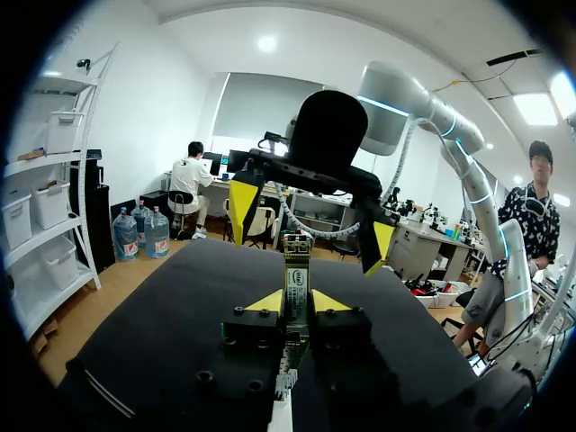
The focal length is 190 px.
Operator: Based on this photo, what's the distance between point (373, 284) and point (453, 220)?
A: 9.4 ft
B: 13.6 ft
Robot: A
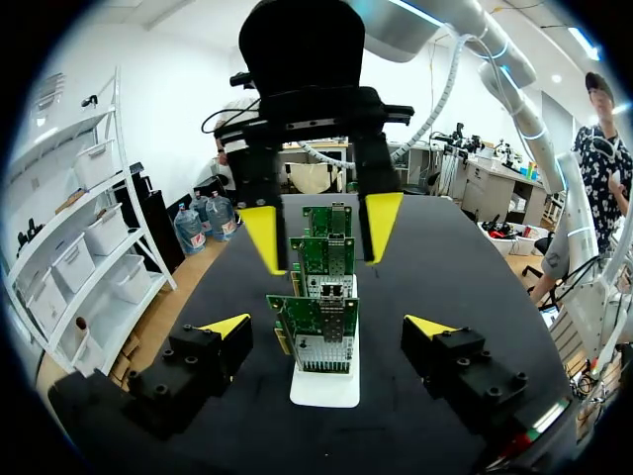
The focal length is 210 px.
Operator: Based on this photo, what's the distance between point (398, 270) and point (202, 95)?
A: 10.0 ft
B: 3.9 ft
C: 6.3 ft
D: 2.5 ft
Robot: A
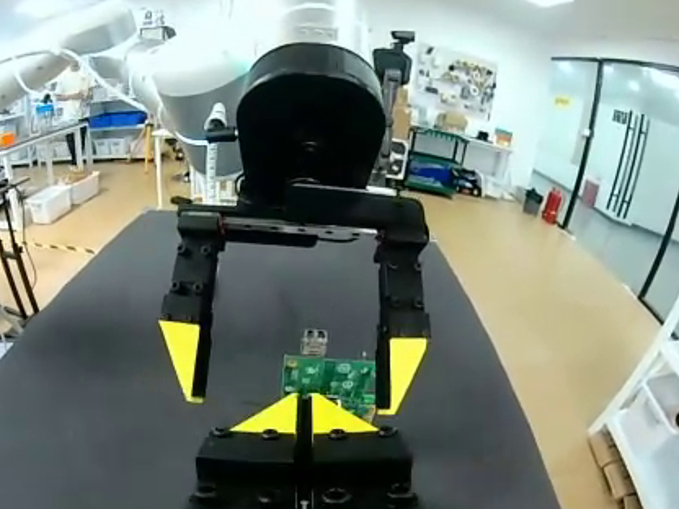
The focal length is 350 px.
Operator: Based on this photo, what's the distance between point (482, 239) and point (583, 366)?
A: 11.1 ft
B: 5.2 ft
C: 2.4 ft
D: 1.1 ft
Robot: B
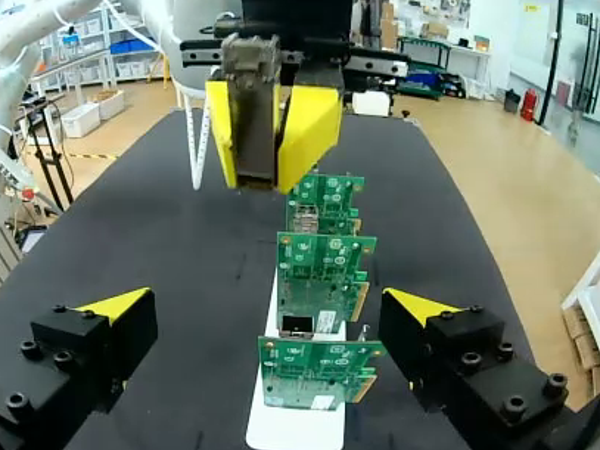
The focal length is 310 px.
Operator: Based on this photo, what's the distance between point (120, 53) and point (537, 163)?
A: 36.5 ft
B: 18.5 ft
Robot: B
